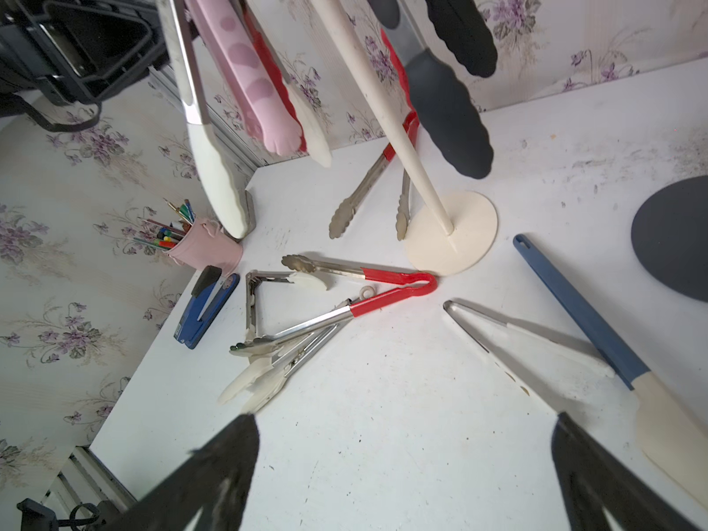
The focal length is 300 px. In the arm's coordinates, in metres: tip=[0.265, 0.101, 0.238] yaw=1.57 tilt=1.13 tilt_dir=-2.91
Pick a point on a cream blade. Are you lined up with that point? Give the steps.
Cream blade: at (692, 436)
Spot straight below the gripper: (515, 470)
Gap right in the picture: about 0.125 m
Gap up in the picture: about 0.015 m
Picture right, in the arm's axes = (cos(yaw), sin(yaw)) = (cos(1.57), sin(1.57)) = (0.001, 1.000)
Picture up, in the arm's axes = (-sin(yaw), cos(yaw)) = (-1.000, 0.001)
Move = gap right * picture right + gap up * picture up = 0.125 * (0.001, 1.000) + 0.015 * (-1.000, 0.001) = (-0.015, 0.125) m
New position = tip + move = (0.265, 0.101) + (-0.015, 0.125) = (0.250, 0.226) m
Distance to move = sqrt((-0.015)^2 + 0.125^2) = 0.126 m
Lined up (within 0.02 m)? 0.126 >= 0.02, so no
